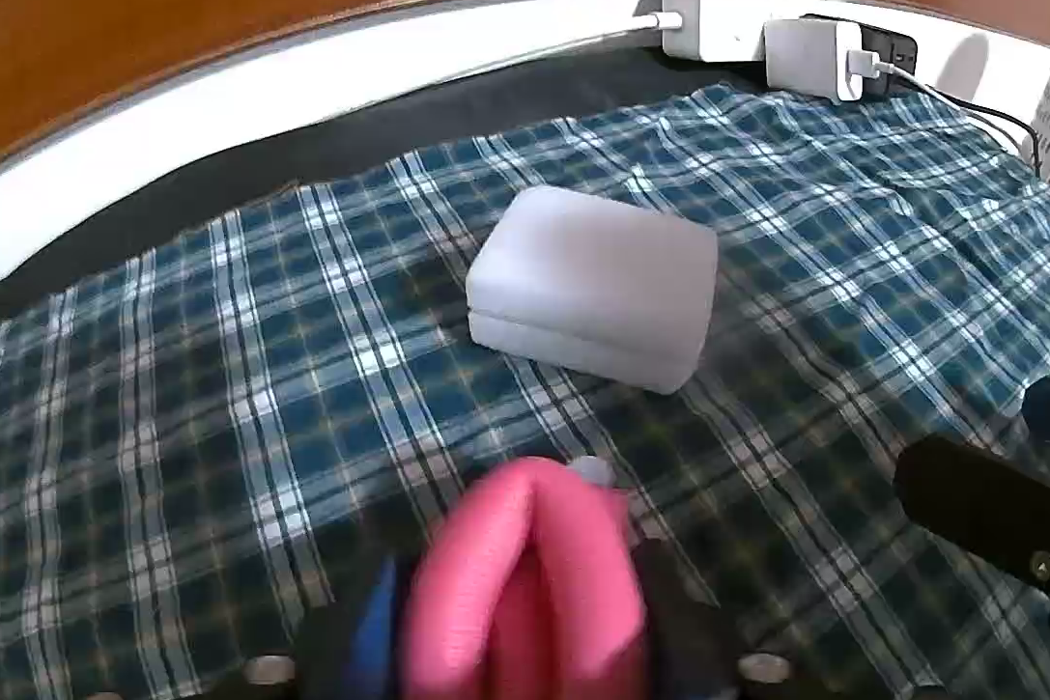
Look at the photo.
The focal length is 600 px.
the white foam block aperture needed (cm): 6.0
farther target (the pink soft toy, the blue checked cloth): blue checked cloth
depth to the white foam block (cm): 14.4
